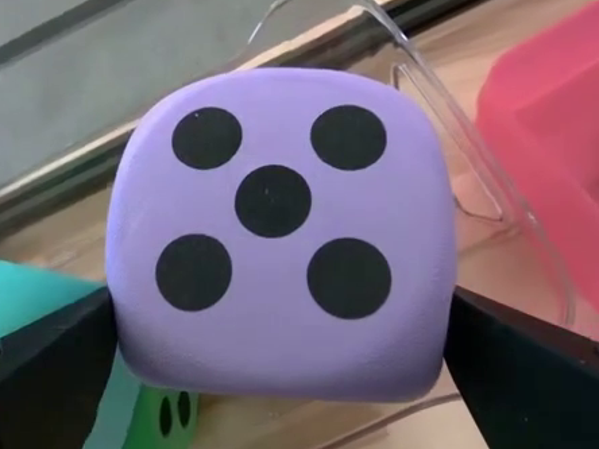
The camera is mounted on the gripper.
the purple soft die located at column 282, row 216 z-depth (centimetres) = 9.4
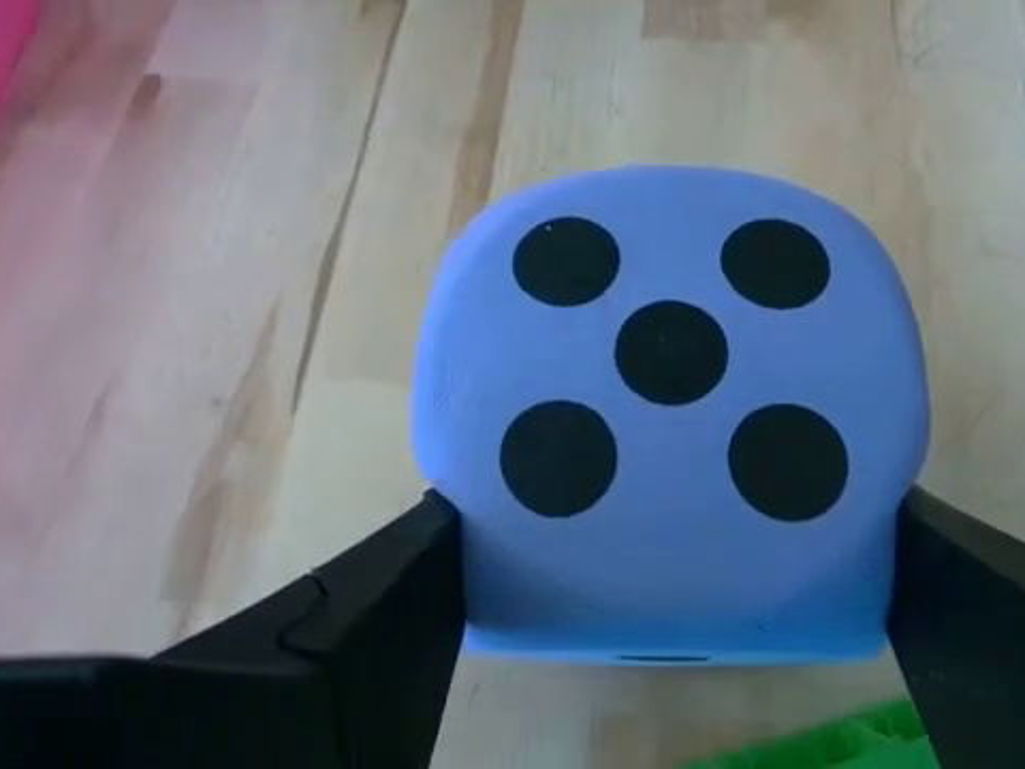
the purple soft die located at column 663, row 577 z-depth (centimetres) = 9.1
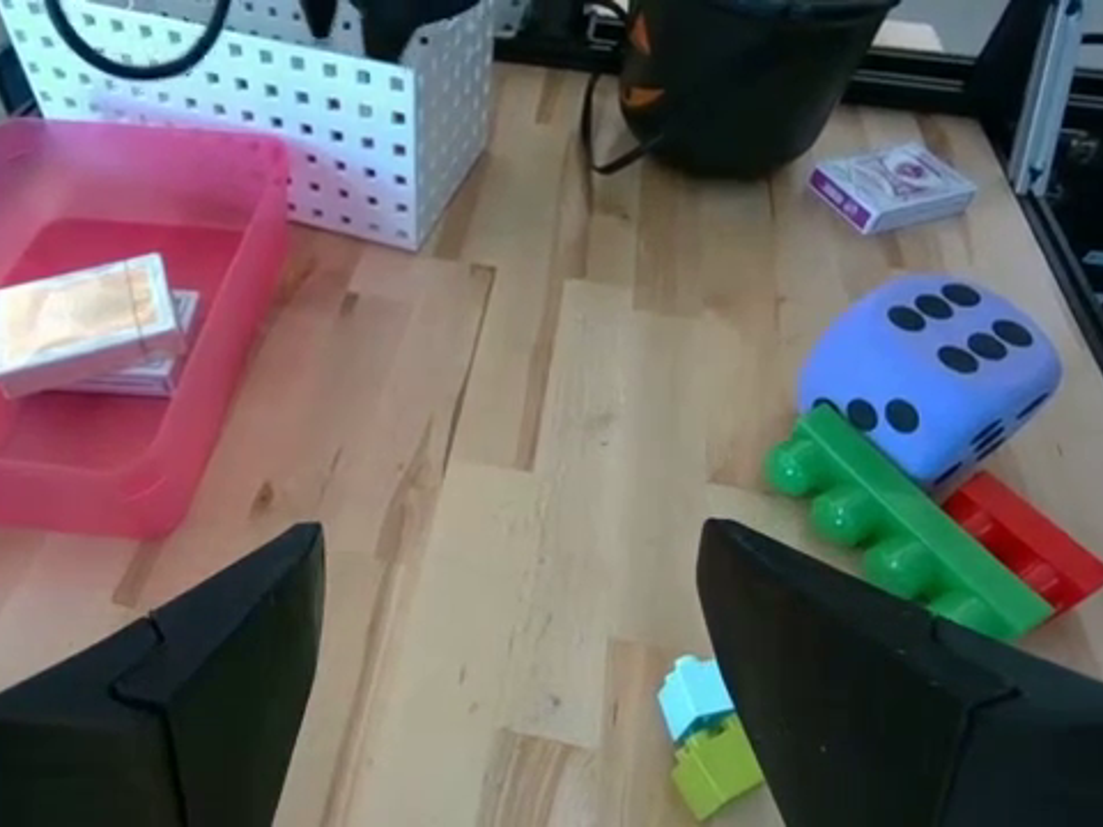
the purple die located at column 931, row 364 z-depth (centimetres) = 32.4
